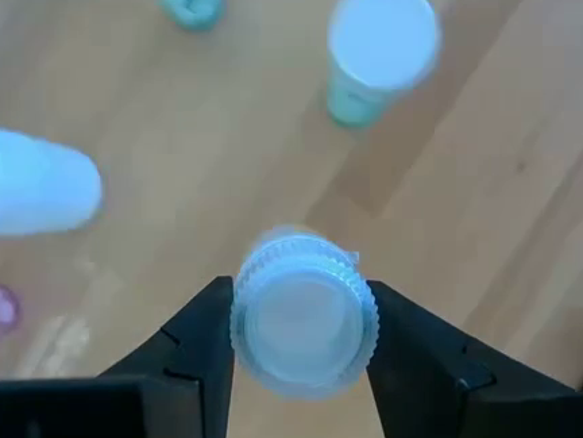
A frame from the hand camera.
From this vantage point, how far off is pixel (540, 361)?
319 mm
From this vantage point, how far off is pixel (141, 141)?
171 mm
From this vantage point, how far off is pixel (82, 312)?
172 mm
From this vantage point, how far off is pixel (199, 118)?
171 mm
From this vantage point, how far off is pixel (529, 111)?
314 mm
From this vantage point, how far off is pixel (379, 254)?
317 mm
